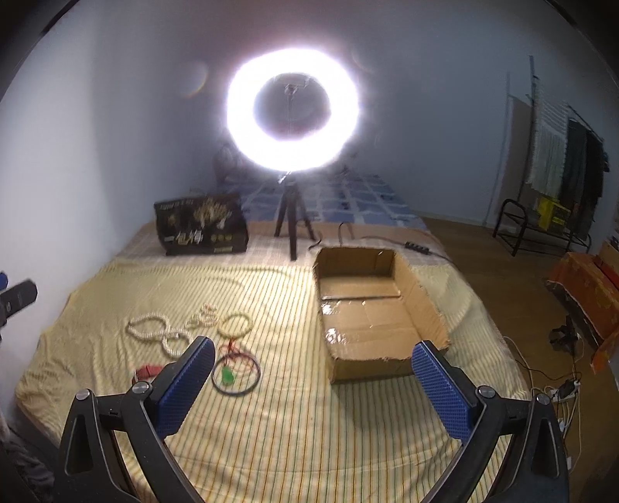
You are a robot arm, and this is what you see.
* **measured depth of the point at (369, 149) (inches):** 62
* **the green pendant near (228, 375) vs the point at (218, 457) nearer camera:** point at (218, 457)
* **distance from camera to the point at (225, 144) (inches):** 44
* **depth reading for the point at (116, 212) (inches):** 21
